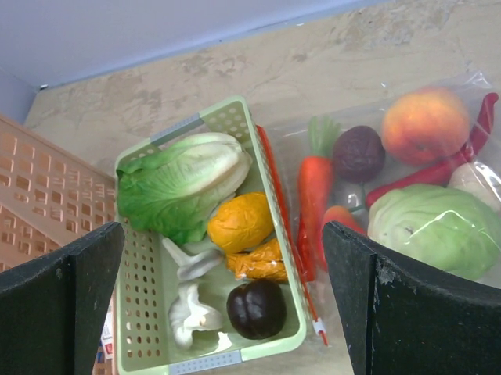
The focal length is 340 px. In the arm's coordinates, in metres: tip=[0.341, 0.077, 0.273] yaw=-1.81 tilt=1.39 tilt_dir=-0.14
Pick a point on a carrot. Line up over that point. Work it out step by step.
Carrot: pixel (315, 173)
Where the gripper would land: (342, 304)
Error right in the image ≈ -0.001 m
Error up in the image ≈ 0.136 m
Image right, in the arm's axes = (cos(yaw), sin(yaw)) = (cos(-1.81), sin(-1.81)) = (-0.237, -0.972)
Image up, in the arm's axes = (-sin(yaw), cos(yaw)) = (0.972, -0.237)
Move = error right · image right + error up · image up = -0.001 · (-0.237, -0.972) + 0.136 · (0.972, -0.237) = (0.132, -0.031) m
New position = tip + move = (0.341, 0.077) + (0.132, -0.031) = (0.473, 0.046) m
Length of the move = √(0.132² + (-0.031)²) = 0.136 m
Lined up before moving (within 0.02 m)? 0.136 ≥ 0.02, so no
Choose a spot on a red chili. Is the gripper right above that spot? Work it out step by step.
Red chili: pixel (434, 175)
Where the gripper would land: (342, 304)
Error right in the image ≈ 0.111 m
Error up in the image ≈ 0.108 m
Image right, in the arm's axes = (cos(yaw), sin(yaw)) = (cos(-1.81), sin(-1.81)) = (-0.237, -0.972)
Image up, in the arm's axes = (-sin(yaw), cos(yaw)) = (0.972, -0.237)
Move = error right · image right + error up · image up = 0.111 · (-0.237, -0.972) + 0.108 · (0.972, -0.237) = (0.079, -0.133) m
New position = tip + move = (0.341, 0.077) + (0.079, -0.133) = (0.420, -0.056) m
Length of the move = √(0.079² + (-0.133)²) = 0.155 m
Lined up (within 0.02 m)? 0.155 ≥ 0.02, so no
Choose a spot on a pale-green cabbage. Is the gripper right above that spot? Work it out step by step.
Pale-green cabbage: pixel (432, 222)
Where the gripper would land: (342, 304)
Error right in the image ≈ 0.093 m
Error up in the image ≈ 0.041 m
Image right, in the arm's axes = (cos(yaw), sin(yaw)) = (cos(-1.81), sin(-1.81)) = (-0.237, -0.972)
Image up, in the arm's axes = (-sin(yaw), cos(yaw)) = (0.972, -0.237)
Move = error right · image right + error up · image up = 0.093 · (-0.237, -0.972) + 0.041 · (0.972, -0.237) = (0.018, -0.100) m
New position = tip + move = (0.341, 0.077) + (0.018, -0.100) = (0.359, -0.023) m
Length of the move = √(0.018² + (-0.100)²) = 0.102 m
Lined up (within 0.02 m)? 0.102 ≥ 0.02, so no
